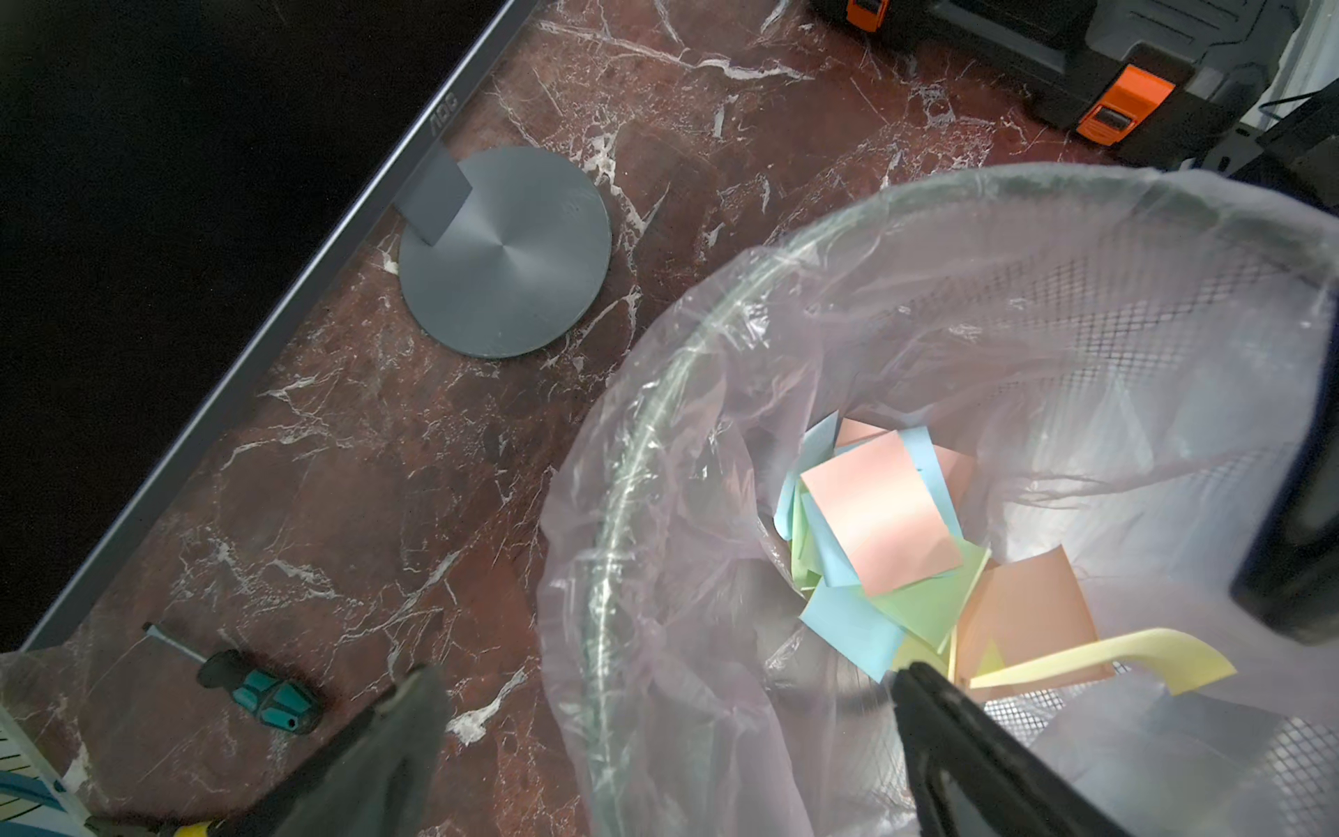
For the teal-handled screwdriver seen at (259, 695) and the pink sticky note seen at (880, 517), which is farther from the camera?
the teal-handled screwdriver
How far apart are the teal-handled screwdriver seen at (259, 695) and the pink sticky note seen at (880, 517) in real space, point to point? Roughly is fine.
about 455 millimetres
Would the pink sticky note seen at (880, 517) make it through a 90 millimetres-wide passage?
yes
